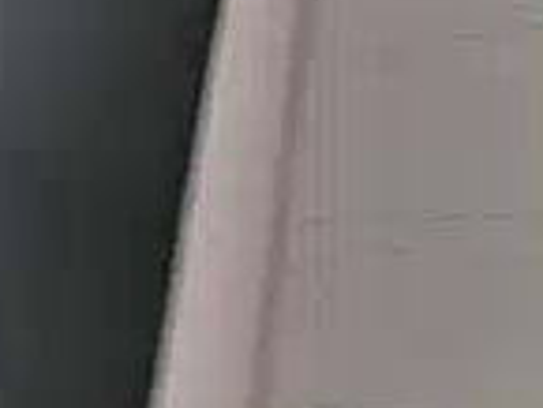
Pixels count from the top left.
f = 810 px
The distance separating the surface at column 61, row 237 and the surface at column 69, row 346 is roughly 13.2 cm.
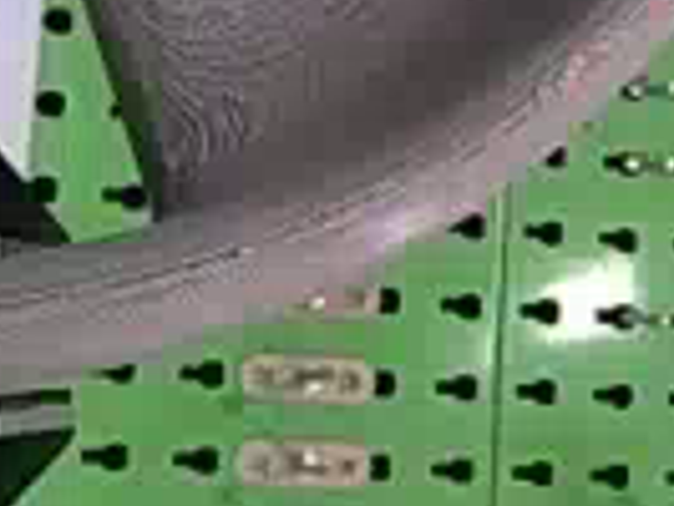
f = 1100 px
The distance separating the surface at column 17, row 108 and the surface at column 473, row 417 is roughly 30.5 cm.
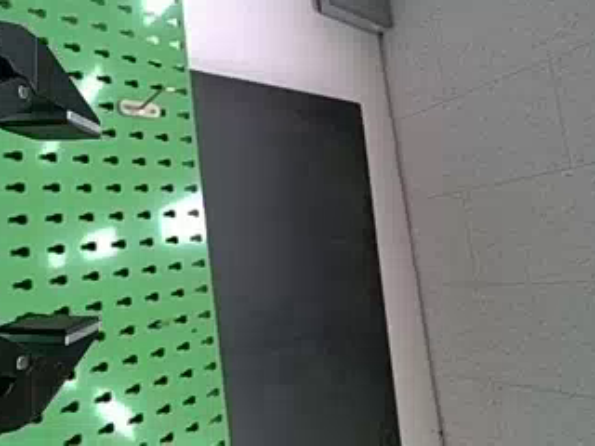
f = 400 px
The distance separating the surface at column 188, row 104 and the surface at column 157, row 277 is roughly 35.2 cm.
